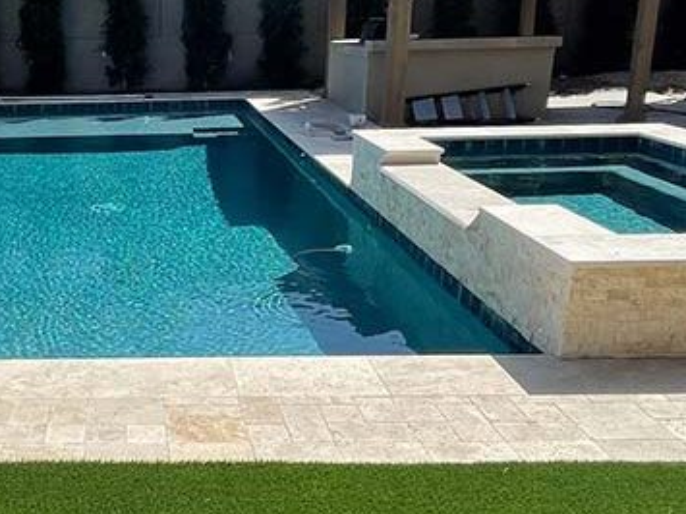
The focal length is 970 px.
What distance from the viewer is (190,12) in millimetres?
17619

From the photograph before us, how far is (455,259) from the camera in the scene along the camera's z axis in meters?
7.06

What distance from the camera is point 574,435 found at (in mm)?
4451

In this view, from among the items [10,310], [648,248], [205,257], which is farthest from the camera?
[205,257]

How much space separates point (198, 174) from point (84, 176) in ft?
4.49

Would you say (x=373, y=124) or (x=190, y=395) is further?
(x=373, y=124)

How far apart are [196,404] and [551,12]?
1599cm

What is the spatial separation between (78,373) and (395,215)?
422 centimetres

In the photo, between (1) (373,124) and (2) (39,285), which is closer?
(2) (39,285)

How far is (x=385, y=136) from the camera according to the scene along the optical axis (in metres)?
9.34

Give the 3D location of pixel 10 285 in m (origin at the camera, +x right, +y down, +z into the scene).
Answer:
(-2.53, 0.20, 7.11)

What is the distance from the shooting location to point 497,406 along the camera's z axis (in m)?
4.68

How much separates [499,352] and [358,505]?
99.0 inches

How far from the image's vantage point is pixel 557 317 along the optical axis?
5412 millimetres

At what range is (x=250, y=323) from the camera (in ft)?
21.3

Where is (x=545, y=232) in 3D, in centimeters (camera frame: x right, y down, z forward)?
(106, -13, 587)

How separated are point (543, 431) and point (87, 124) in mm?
12006

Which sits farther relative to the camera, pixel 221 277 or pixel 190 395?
pixel 221 277

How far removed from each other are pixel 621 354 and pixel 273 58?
535 inches

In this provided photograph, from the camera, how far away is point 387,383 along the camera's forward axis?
485 centimetres

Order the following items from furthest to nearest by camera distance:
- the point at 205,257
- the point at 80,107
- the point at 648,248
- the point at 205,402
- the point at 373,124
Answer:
1. the point at 80,107
2. the point at 373,124
3. the point at 205,257
4. the point at 648,248
5. the point at 205,402

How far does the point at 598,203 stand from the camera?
32.7 ft

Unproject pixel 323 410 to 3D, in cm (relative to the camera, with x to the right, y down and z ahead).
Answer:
(-10, 69, 449)
